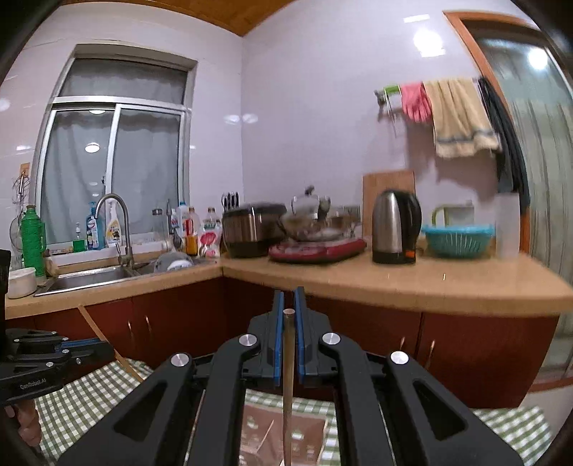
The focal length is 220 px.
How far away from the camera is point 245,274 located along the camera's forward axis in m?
0.740

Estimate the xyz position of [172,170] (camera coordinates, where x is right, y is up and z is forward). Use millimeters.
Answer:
(-837, 512, 1368)

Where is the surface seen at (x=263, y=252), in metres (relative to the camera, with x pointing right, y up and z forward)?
(-0.109, -0.048, 0.951)

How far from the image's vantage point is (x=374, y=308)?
455 mm

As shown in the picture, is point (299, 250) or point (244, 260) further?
point (244, 260)

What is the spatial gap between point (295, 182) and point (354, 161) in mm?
387

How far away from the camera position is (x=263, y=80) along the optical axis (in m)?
1.360

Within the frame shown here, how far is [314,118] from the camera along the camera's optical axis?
3.703 ft

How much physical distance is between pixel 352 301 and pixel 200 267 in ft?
1.965

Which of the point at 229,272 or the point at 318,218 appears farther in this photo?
the point at 229,272

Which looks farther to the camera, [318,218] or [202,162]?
[202,162]

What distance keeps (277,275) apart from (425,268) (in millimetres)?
434

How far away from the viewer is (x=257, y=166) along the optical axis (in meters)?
1.483

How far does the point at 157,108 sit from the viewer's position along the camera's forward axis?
114.7 cm

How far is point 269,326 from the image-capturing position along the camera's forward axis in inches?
3.47

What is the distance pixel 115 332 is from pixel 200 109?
1491mm

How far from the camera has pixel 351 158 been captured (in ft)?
3.355
